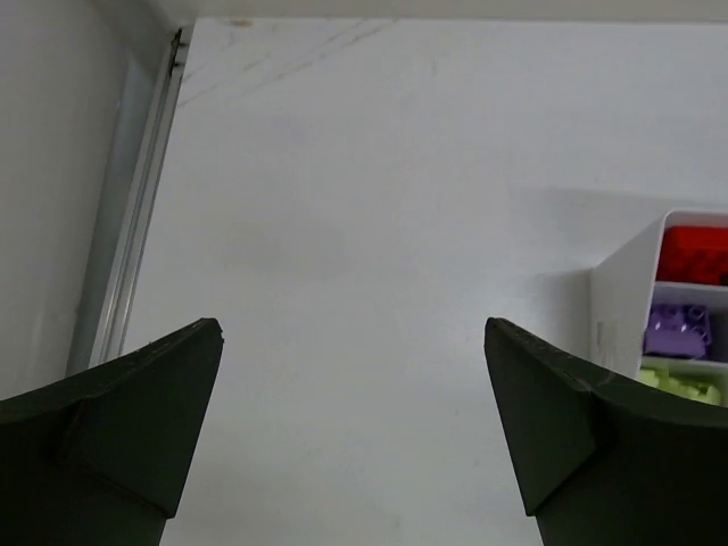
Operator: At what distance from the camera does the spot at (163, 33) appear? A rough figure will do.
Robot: Somewhere near 22 inches.
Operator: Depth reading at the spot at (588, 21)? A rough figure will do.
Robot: The camera is 20 inches from the spot at (588, 21).
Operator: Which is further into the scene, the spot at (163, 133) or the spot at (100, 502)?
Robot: Probably the spot at (163, 133).
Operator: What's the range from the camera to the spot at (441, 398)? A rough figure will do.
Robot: Approximately 16 inches.
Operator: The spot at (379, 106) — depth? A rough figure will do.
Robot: 19 inches or so.
